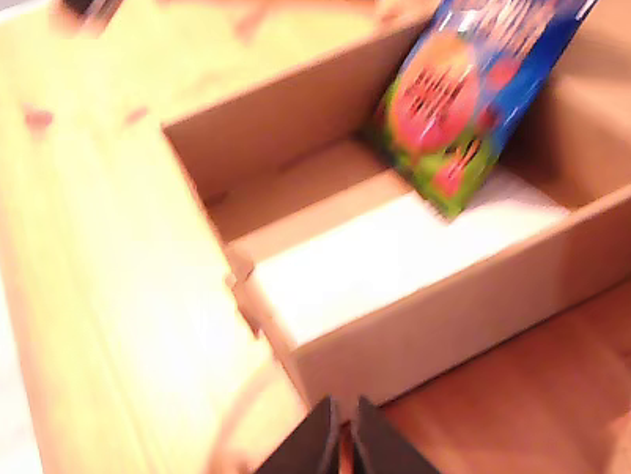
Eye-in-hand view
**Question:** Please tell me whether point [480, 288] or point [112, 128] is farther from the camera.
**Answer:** point [112, 128]

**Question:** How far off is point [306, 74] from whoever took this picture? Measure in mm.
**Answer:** 453

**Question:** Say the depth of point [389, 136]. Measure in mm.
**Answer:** 461

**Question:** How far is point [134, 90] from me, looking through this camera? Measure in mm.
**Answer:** 599

